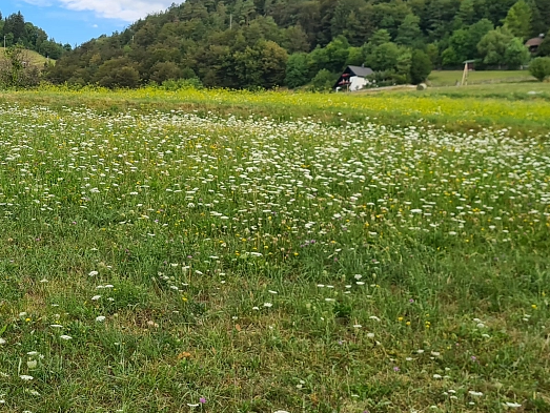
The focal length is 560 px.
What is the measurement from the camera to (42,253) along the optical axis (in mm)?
6151

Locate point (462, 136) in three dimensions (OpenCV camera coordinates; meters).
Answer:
(5.57, -2.18, 17.60)

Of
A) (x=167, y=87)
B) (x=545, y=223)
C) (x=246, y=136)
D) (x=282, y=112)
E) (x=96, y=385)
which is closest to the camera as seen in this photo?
(x=96, y=385)

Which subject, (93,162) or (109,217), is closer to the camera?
(109,217)

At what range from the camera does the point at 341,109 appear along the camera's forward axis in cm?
2232

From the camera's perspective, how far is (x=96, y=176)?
29.8 ft

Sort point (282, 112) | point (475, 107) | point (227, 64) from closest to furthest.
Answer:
1. point (282, 112)
2. point (475, 107)
3. point (227, 64)

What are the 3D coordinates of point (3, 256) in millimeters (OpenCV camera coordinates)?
(-2994, 557, 5988)

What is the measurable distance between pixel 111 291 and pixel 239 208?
2975mm

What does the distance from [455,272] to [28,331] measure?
4.64 meters

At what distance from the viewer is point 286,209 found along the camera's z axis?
27.2 ft

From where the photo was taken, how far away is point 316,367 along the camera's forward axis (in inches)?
188

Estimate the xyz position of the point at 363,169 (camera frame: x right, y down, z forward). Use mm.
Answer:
(1636, -724, 10905)

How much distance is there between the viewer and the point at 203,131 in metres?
14.2

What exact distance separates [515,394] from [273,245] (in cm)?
316

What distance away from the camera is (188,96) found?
26.2 m

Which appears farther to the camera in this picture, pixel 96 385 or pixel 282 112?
pixel 282 112

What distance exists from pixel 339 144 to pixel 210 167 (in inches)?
181

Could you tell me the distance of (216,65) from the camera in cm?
7546

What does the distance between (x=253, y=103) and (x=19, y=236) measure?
18.4 m

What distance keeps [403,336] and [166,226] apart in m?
3.34

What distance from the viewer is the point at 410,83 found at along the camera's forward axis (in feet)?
249

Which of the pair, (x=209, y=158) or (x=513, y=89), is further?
(x=513, y=89)
